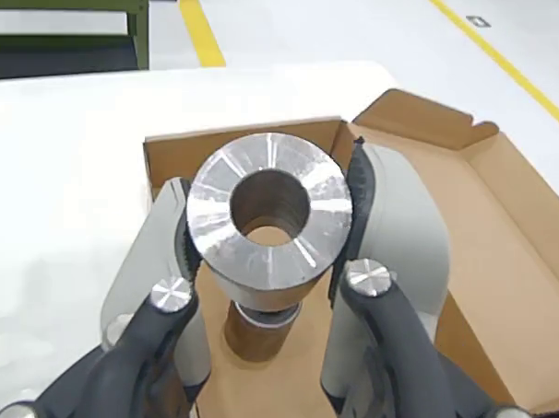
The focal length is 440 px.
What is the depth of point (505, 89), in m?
1.820
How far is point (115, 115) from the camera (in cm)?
51.4
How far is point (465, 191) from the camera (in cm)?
49.0
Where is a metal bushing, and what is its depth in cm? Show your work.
Location: (305, 177)
Edges: (214, 274), (322, 151)
Size in the image = sqrt((322 - 214)^2 + (274 - 151)^2) = 164 px
True size: about 4.2 cm
Depth = focal length * true size / size in the image = 440 * 4.2 / 164 = 11.3 cm
